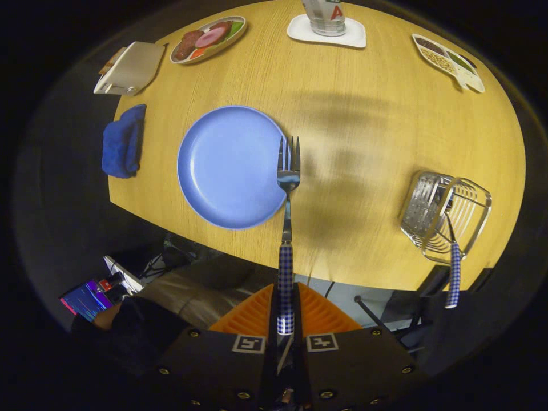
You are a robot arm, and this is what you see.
The range from the camera to the surface at (x=341, y=142) is 235mm.
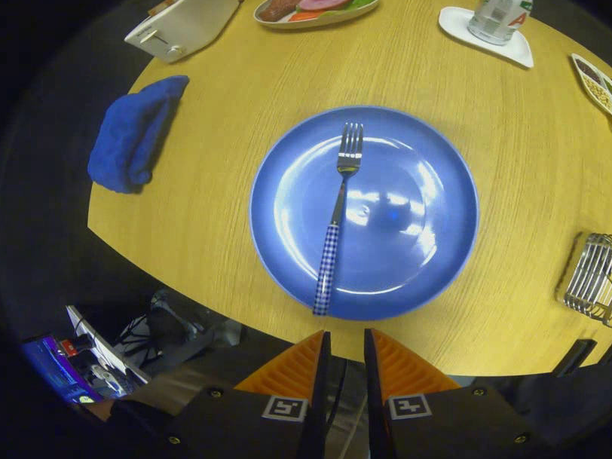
The range from the camera to the surface at (x=477, y=374) is 189mm.
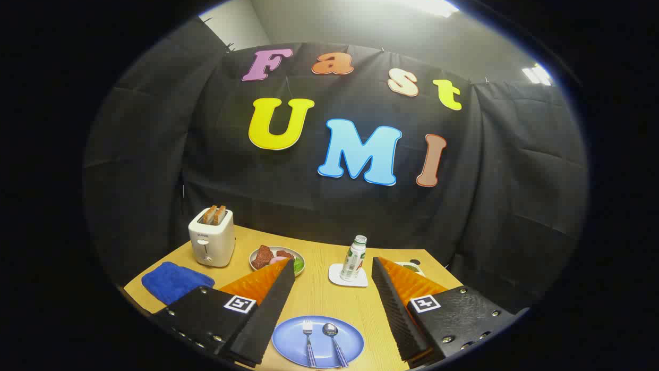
The range from the camera to the surface at (x=306, y=86) is 731mm.
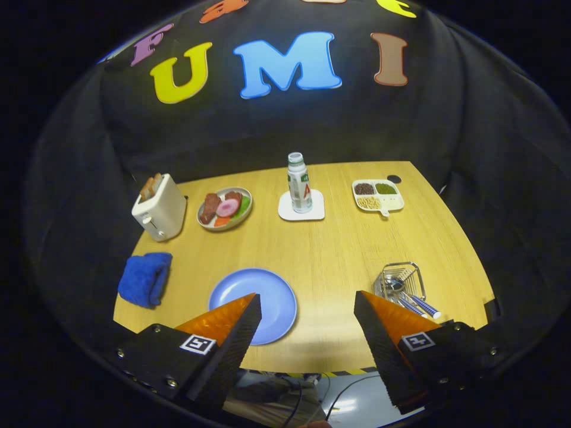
The range from the camera to the surface at (x=187, y=241) is 576mm.
